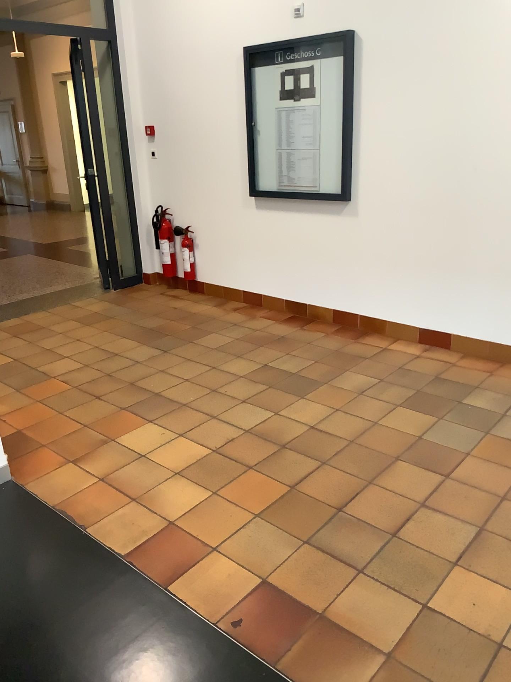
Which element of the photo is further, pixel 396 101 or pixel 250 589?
pixel 396 101

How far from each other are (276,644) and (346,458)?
1.11 m

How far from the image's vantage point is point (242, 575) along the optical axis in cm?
204

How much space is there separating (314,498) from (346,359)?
1578mm

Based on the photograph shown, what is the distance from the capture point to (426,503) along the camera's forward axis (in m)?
2.38

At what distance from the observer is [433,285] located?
13.1 feet

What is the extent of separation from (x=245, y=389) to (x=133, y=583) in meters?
1.61

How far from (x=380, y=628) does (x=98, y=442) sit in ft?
5.56

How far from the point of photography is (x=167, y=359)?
396 centimetres

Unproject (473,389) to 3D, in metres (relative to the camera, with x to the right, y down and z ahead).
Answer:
(1.32, 0.33, 3.40)

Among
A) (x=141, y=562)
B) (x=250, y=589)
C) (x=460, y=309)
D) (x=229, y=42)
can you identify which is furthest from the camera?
(x=229, y=42)

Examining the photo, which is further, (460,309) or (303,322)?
(303,322)

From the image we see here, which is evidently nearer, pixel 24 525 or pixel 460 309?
pixel 24 525

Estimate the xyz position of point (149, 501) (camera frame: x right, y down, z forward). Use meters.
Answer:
(-0.46, 0.73, 2.46)

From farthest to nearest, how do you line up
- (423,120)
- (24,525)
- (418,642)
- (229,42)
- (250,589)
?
(229,42), (423,120), (24,525), (250,589), (418,642)

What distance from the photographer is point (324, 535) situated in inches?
87.4

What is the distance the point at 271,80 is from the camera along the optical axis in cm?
437

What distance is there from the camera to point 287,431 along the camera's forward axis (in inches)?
118

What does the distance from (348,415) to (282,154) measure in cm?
233

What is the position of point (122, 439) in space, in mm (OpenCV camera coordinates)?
(-687, 552, 2949)

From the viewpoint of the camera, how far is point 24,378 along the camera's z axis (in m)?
3.74

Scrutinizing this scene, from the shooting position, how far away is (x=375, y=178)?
4.03 metres

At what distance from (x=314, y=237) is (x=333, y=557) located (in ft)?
9.57
